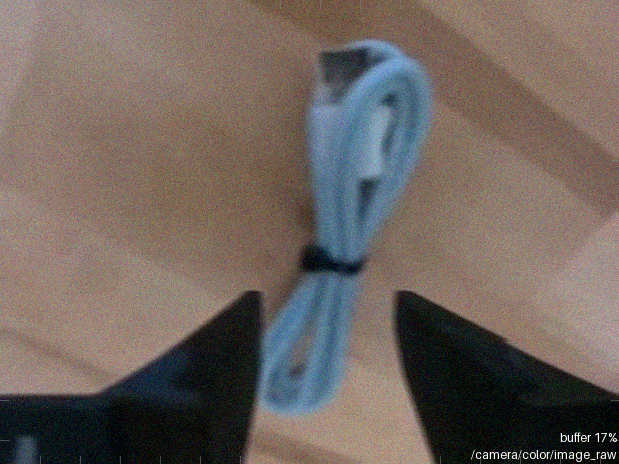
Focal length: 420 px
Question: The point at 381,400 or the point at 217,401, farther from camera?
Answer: The point at 381,400.

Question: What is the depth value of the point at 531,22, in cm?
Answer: About 10.0 cm.

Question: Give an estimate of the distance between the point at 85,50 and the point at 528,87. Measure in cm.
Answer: About 10.8 cm.

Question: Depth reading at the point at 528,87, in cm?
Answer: About 10.6 cm.

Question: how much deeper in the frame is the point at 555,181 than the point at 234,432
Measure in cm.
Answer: About 4.3 cm.

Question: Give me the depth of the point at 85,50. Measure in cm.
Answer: About 9.6 cm.

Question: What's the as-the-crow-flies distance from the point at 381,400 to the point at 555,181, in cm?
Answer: About 8.7 cm.

